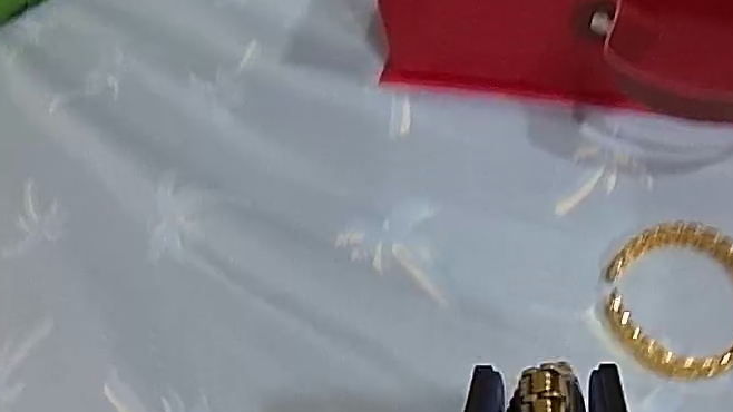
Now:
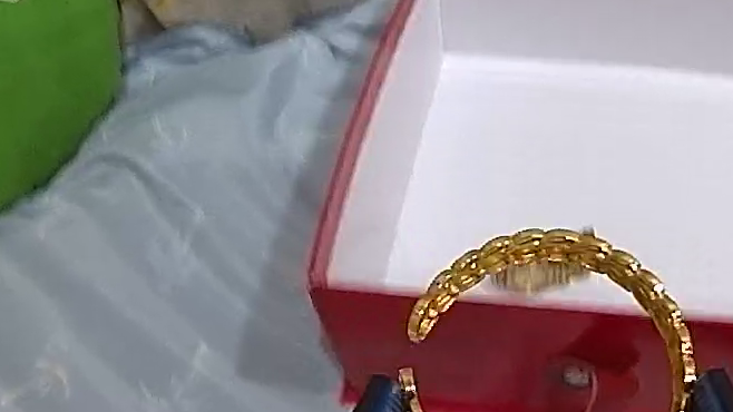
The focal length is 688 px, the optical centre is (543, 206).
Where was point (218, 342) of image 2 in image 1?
[269, 39]
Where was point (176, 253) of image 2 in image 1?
out of view
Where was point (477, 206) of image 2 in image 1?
out of view
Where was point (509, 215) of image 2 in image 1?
out of view
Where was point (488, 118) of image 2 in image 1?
out of view
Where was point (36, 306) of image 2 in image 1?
[95, 36]
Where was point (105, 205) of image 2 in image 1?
out of view
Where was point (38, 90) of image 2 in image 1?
out of view
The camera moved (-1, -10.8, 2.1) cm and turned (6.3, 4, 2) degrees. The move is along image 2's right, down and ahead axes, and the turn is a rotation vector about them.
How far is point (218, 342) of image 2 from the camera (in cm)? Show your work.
Match in image 1: (269, 39)
Lens distortion: too large to triangulate
Depth: about 29.7 cm
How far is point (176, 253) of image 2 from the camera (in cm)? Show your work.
Match in image 1: out of view, so can't triangulate
Depth: about 32.7 cm
